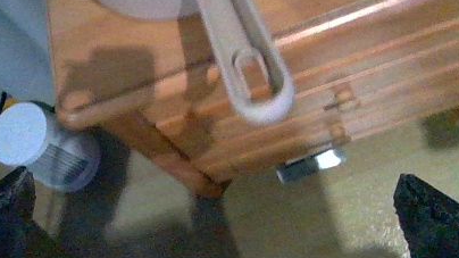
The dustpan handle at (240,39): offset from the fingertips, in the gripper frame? right by 1.1 inches, down by 1.2 inches, forward by 6.1 inches
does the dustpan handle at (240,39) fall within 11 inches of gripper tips yes
